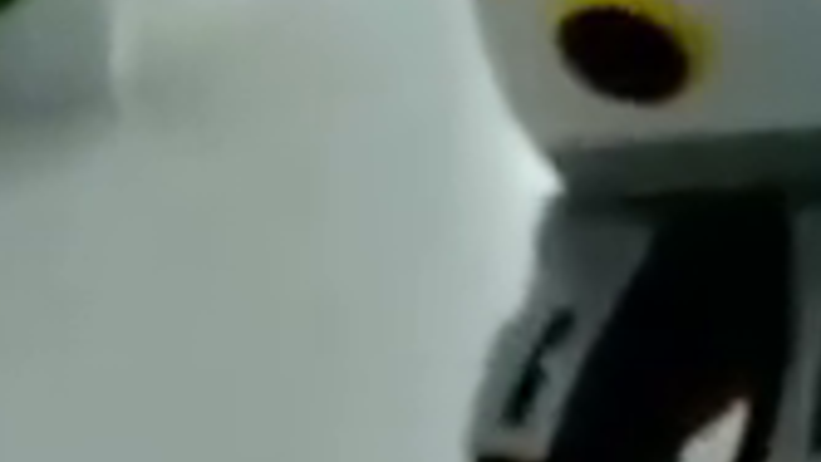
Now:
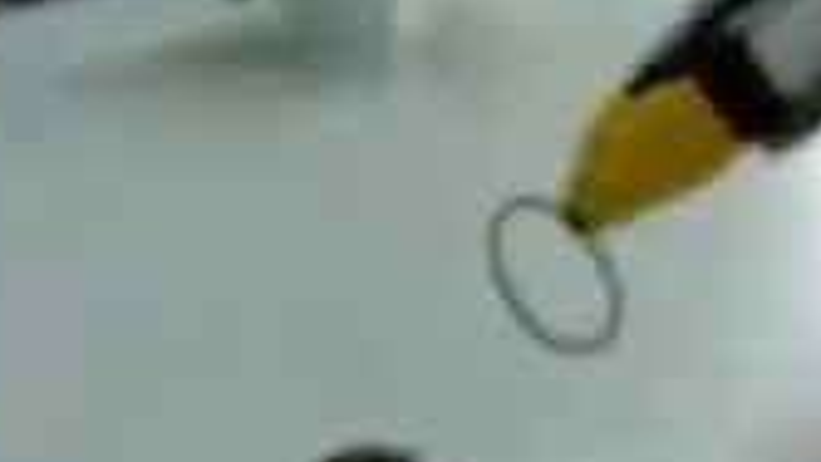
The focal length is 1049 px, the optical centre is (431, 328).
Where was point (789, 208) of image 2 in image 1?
hidden
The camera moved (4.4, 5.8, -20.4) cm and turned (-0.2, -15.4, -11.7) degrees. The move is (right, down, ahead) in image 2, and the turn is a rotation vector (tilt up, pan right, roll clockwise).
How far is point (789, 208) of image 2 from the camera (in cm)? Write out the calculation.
In image 1: hidden, so can't triangulate
Estimated depth ≈ 64.1 cm
